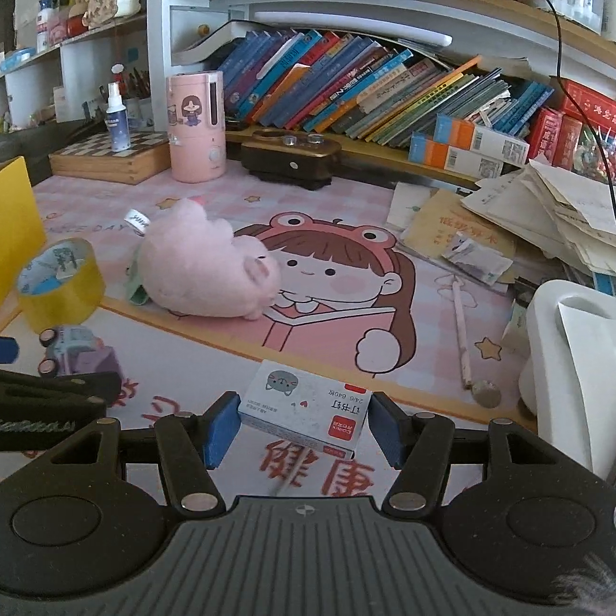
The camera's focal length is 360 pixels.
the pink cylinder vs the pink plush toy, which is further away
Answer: pink cylinder
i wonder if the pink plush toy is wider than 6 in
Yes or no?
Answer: no
